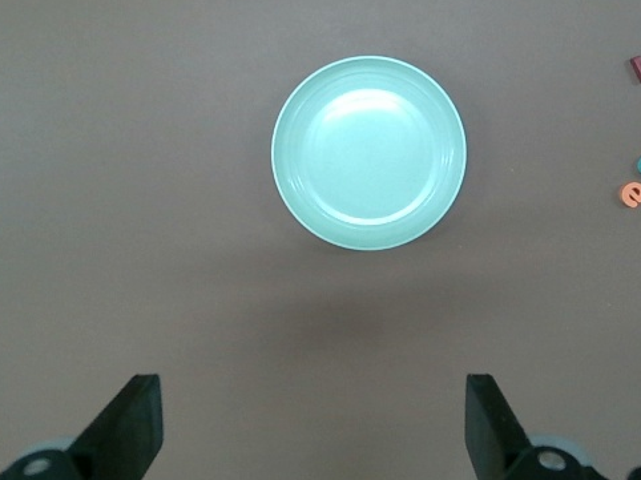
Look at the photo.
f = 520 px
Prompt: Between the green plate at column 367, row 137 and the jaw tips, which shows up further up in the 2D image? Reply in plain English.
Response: In the 2D image, the green plate at column 367, row 137 appears further up.

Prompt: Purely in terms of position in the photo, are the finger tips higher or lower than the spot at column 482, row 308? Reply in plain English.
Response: In the photo, the finger tips appear lower than the spot at column 482, row 308.

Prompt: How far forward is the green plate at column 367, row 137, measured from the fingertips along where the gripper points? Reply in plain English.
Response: Projected onto the approach axis, the distance from the fingertips to the green plate comes to 382 mm.

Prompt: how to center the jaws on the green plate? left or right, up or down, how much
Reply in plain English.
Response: To line the gripper up with the green plate, it should move 31 mm right and 84 mm up.

